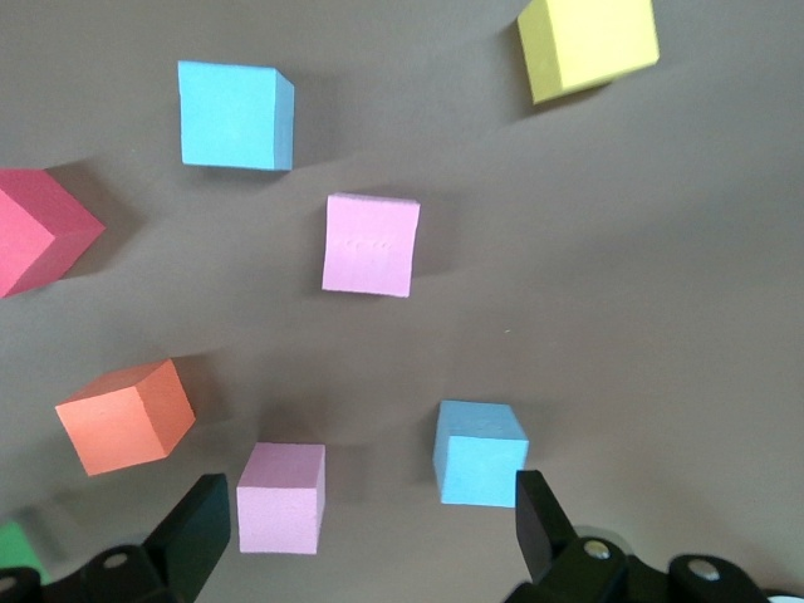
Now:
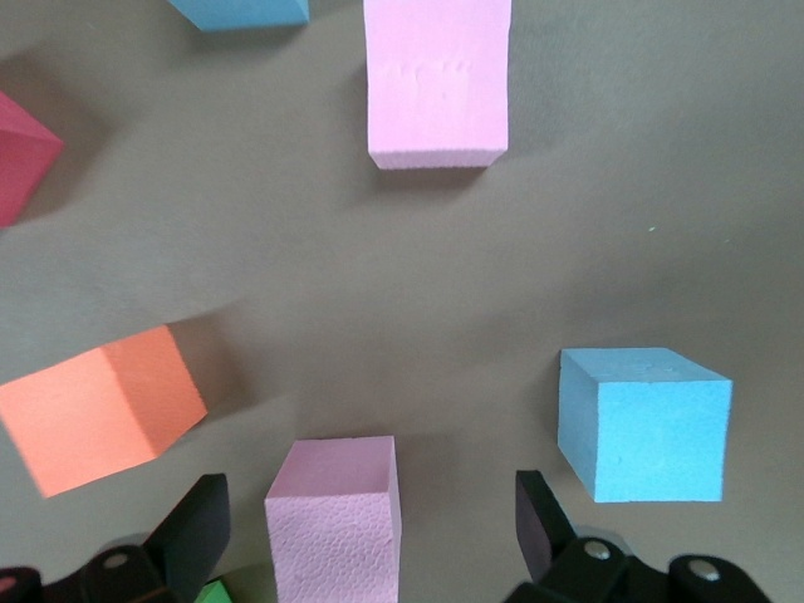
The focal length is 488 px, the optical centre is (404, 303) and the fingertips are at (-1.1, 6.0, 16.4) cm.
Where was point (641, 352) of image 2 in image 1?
[490, 408]
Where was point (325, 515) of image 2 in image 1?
[275, 499]
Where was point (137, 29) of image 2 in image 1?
[166, 156]
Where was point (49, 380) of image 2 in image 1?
[97, 403]
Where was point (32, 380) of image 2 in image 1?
[85, 401]
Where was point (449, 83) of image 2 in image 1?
[376, 254]
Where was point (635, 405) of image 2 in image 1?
[470, 450]
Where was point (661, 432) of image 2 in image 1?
[484, 467]
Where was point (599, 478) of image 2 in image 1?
[445, 489]
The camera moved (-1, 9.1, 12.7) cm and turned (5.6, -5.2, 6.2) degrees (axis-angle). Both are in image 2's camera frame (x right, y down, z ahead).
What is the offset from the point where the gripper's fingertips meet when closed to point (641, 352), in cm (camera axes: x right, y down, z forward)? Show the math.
Same point in image 1: (490, 408)
Lens distortion: small
Without the rotation = (490, 408) rotated by (-5.6, 5.2, -6.2) degrees = (553, 449)
Disparity in y = 449 - 352 = 97 px
Pixels from centre = 449 - 303 = 146 px
Depth = (focal length · move down - pixels from centre · move ahead) / disparity = (488 · 9.1 - 146 · 12.7) / 97 = (4440.8 - 1854.2) / 97 = 2586.6 / 97 = 26.7 cm
Right of the camera = (x - centre x) · depth / focal length = (641 - 404) · 26.7 / 488 = 13.0 cm
Down from the camera = (y - centre y) · depth / focal length = (352 - 303) · 26.7 / 488 = 2.7 cm
Offset = (right, down, depth) - fingertips = (13.0, 2.7, 26.7) - (-1.1, 6.0, 16.4) = (14.1, -3.3, 10.3) cm
If I closed now, would that point be between the fingertips? no
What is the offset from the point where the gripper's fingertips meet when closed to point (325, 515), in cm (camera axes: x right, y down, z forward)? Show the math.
Same point in image 1: (275, 499)
Lens distortion: small
Without the rotation = (275, 499) rotated by (-5.6, 5.2, -6.2) degrees = (341, 564)
Disparity in y = 564 - 515 = 49 px
Pixels from centre = 564 - 303 = 261 px
Depth = (focal length · move down - pixels from centre · move ahead) / disparity = (488 · 9.1 - 261 · 12.7) / 49 = (4440.8 - 3314.7) / 49 = 1126.1 / 49 = 23.0 cm
Right of the camera = (x - centre x) · depth / focal length = (325 - 404) · 23.0 / 488 = -3.7 cm
Down from the camera = (y - centre y) · depth / focal length = (515 - 303) · 23.0 / 488 = 10.0 cm
Offset = (right, down, depth) - fingertips = (-3.7, 10.0, 23.0) - (-1.1, 6.0, 16.4) = (-2.6, 4.0, 6.6) cm
If I closed now, would that point be between the fingertips? no
